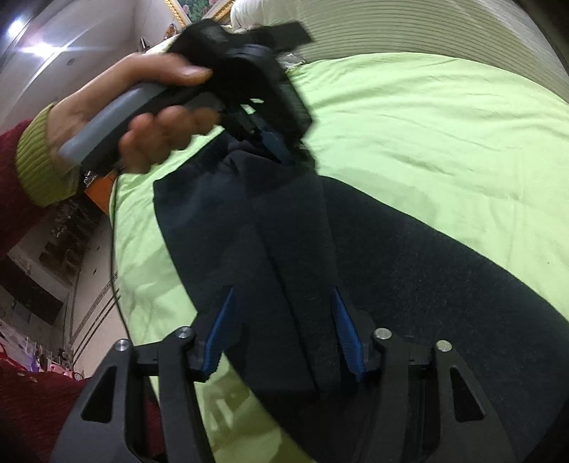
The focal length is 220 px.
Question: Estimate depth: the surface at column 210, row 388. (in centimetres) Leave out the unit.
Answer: 13.8

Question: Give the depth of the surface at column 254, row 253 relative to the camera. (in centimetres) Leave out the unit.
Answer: 18.9

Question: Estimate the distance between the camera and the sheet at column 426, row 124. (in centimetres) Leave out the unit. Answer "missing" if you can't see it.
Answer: 21.8

